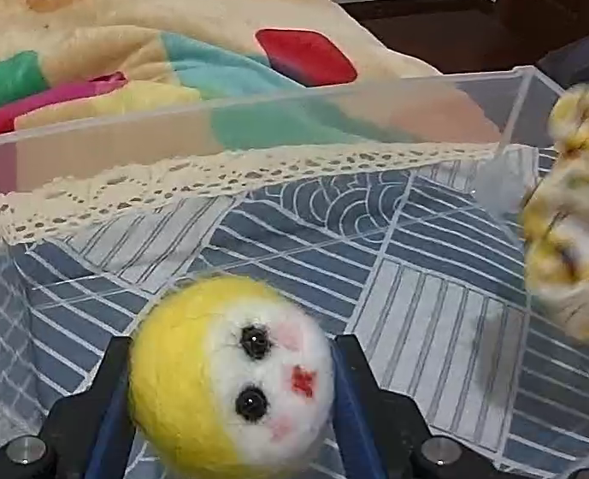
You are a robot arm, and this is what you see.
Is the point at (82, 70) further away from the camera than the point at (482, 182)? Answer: yes
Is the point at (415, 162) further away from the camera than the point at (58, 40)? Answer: no
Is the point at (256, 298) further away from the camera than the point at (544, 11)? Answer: no
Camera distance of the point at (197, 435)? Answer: approx. 9.0cm
